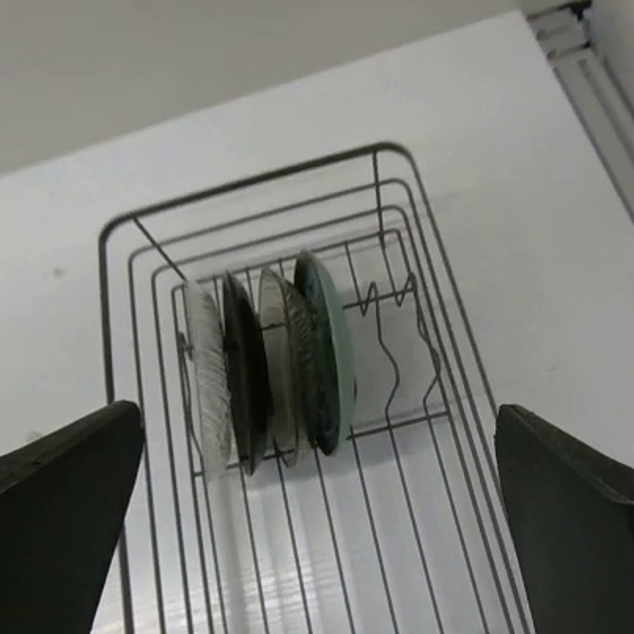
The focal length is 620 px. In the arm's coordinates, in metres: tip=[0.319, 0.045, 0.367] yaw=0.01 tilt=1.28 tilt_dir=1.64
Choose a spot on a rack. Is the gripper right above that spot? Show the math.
Rack: pixel (345, 586)
Where the gripper would land: (424, 541)
Offset right in the picture: about -0.060 m
Offset up in the picture: about -0.030 m
Picture right, in the arm's axes = (cos(yaw), sin(yaw)) = (cos(0.01), sin(0.01)) = (1.000, 0.010)
Picture up, in the arm's axes = (-sin(yaw), cos(yaw)) = (-0.010, 1.000)
Move = offset right * picture right + offset up * picture up = -0.060 * (1.000, 0.010) + (-0.030) * (-0.010, 1.000) = (-0.060, -0.031) m
Goal = tip + move = (0.319, 0.045) + (-0.060, -0.031) = (0.259, 0.014) m
Distance to move = sqrt((-0.060)^2 + (-0.031)^2) = 0.068 m
Lined up (within 0.02 m)? 0.068 >= 0.02, so no
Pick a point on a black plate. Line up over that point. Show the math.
Black plate: pixel (243, 335)
Where the gripper would land: (424, 541)
Offset right in the picture: about -0.103 m
Offset up in the picture: about 0.120 m
Picture right, in the arm's axes = (cos(yaw), sin(yaw)) = (cos(0.01), sin(0.01)) = (1.000, 0.010)
Picture up, in the arm's axes = (-sin(yaw), cos(yaw)) = (-0.010, 1.000)
Move = offset right * picture right + offset up * picture up = -0.103 * (1.000, 0.010) + 0.120 * (-0.010, 1.000) = (-0.104, 0.119) m
Goal = tip + move = (0.319, 0.045) + (-0.104, 0.119) = (0.215, 0.164) m
Distance to move = sqrt((-0.104)^2 + 0.119^2) = 0.158 m
Lined up to begin with (within 0.02 m)? 0.158 >= 0.02, so no
